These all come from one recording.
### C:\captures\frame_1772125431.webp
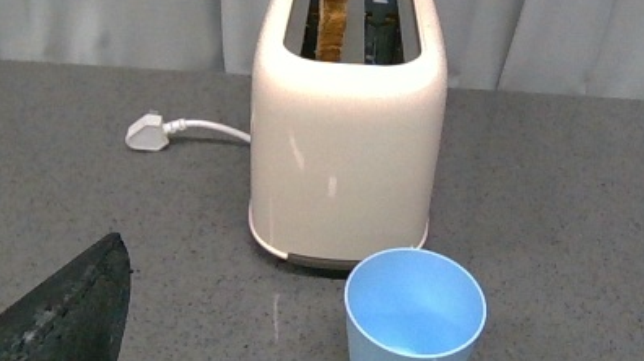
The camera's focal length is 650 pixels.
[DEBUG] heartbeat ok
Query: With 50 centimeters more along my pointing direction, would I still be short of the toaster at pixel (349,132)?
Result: No
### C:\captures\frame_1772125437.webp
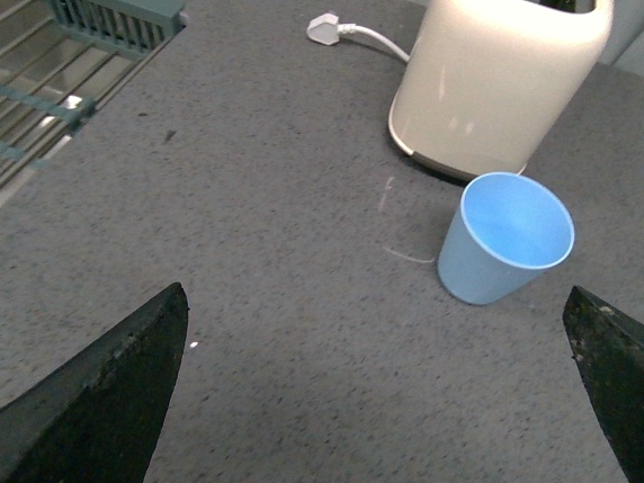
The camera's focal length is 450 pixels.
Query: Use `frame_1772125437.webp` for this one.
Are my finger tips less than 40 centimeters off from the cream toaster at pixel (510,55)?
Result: Yes
